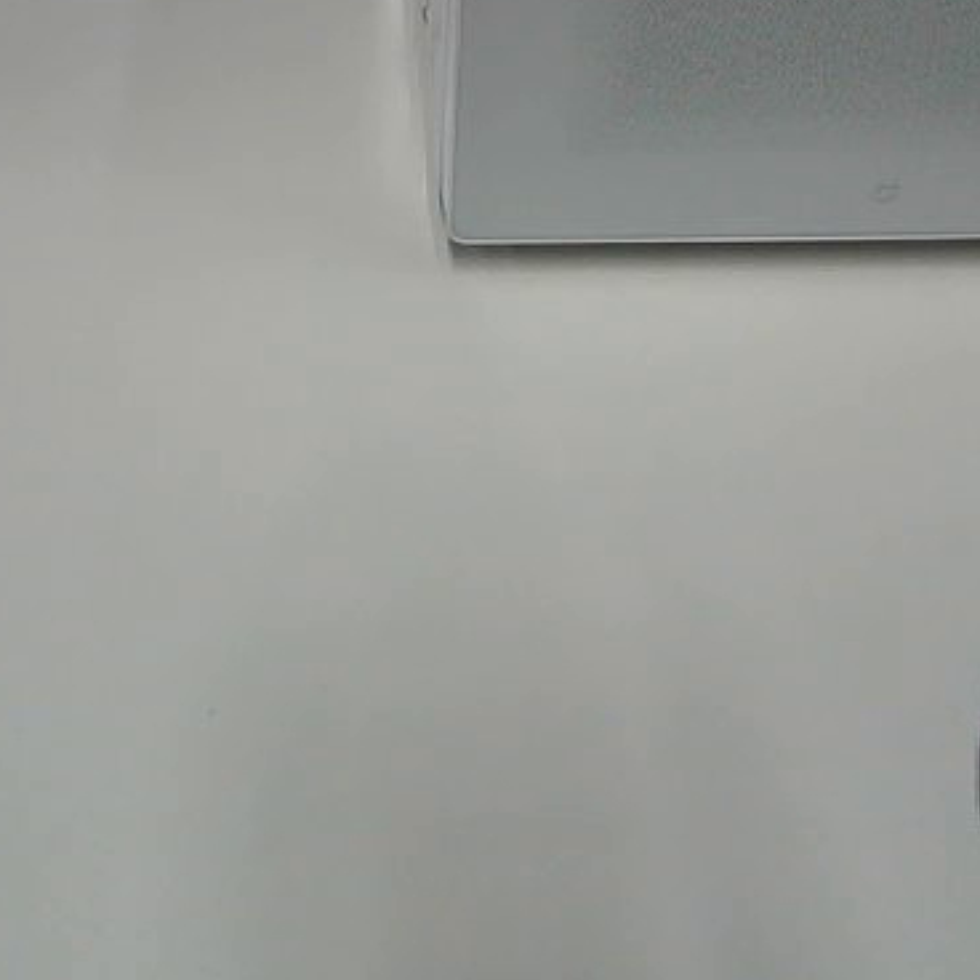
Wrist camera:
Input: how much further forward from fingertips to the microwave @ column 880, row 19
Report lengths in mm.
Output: Roughly 364 mm
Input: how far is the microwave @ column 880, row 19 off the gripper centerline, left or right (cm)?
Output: 14.6 cm right
